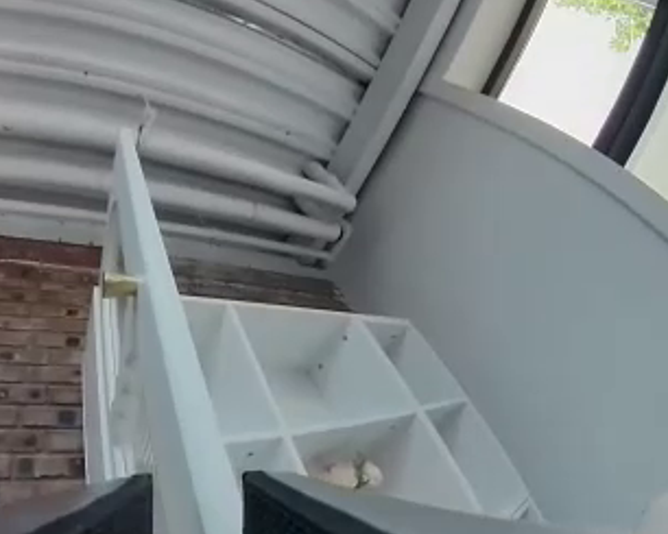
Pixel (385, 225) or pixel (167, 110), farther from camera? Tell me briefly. Pixel (385, 225).
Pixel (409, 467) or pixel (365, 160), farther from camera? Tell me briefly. Pixel (365, 160) is the more distant one.
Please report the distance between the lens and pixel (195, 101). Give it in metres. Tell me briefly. 1.31 m from the camera.
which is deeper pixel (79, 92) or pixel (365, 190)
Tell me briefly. I think pixel (365, 190).
